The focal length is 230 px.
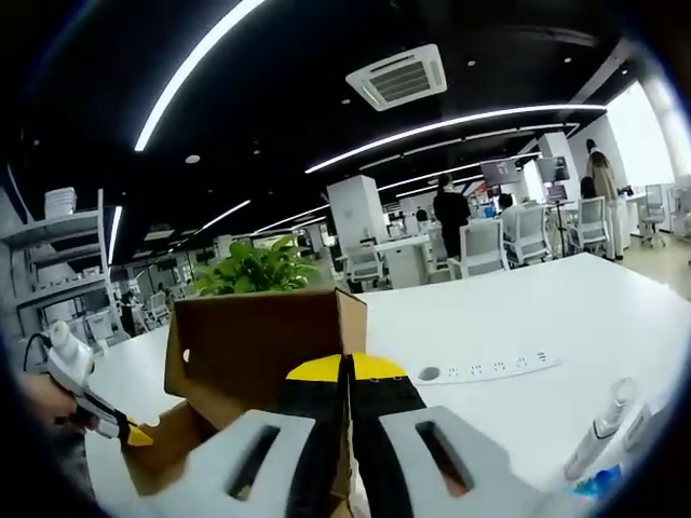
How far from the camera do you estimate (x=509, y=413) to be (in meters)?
0.185

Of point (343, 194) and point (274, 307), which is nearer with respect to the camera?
point (274, 307)

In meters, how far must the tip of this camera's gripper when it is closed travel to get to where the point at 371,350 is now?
0.414

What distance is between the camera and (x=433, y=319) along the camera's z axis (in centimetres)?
56.6

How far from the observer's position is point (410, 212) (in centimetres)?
569.5

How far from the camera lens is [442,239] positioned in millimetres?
2647

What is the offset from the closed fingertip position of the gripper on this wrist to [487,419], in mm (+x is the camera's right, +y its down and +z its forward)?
(174, 162, 68)

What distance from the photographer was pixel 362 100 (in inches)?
94.88

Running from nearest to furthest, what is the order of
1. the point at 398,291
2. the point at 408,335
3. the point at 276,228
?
the point at 408,335
the point at 398,291
the point at 276,228

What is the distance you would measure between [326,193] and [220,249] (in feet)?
9.943

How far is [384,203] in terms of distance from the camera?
19.120ft

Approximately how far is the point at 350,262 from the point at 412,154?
3197 millimetres

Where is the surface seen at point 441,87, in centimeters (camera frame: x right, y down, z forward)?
(107.8, -191.0, 192.1)

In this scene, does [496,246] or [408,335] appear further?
[496,246]

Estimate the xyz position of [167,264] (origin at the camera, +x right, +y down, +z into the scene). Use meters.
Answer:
(-4.970, 0.290, 4.882)

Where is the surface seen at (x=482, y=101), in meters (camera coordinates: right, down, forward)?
(2.191, -2.476, 2.576)

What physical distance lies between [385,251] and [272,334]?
3.097 metres

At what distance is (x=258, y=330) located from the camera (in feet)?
0.626

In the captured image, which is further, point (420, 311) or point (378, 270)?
point (378, 270)

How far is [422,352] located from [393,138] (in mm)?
3894

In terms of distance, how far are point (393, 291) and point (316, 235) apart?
4.695m

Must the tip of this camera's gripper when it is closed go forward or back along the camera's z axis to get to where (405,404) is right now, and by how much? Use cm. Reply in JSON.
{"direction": "back", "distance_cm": 6.0}

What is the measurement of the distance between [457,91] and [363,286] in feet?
11.459

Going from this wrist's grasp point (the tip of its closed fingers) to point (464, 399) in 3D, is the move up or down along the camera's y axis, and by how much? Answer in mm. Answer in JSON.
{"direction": "down", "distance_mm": 160}

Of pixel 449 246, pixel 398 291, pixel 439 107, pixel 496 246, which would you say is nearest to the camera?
pixel 398 291

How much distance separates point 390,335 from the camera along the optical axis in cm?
55.3

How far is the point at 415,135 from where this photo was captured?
12.974 ft
